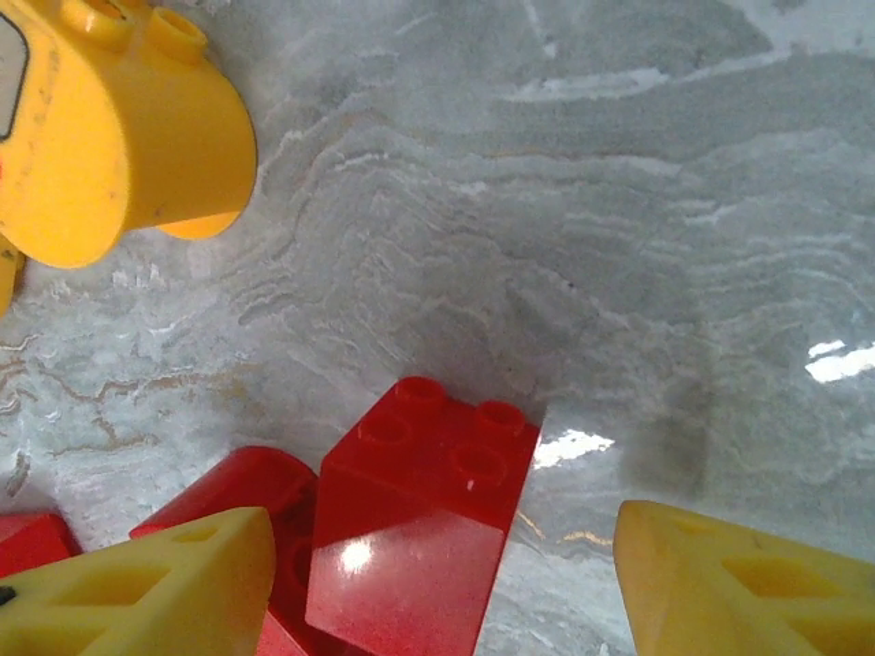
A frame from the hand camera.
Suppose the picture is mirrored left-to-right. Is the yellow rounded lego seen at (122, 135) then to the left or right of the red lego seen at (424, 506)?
right

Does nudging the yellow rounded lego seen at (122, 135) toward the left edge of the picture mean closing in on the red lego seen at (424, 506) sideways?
no

